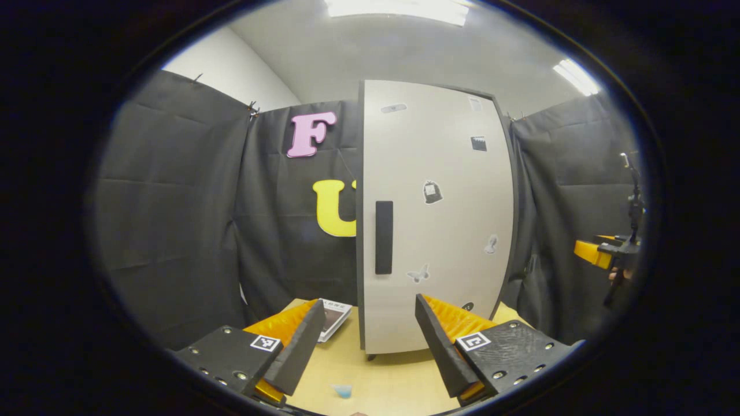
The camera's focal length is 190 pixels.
Looking at this photo, what's the depth of the black handle at (384, 237)?
Answer:
Approximately 30.0 cm
Looking at this photo, what's the depth of the cabinet at (439, 231)?
Answer:
Approximately 30.6 cm
Looking at this photo, what's the depth of the spot at (320, 242)?
Answer:
Approximately 74.4 cm
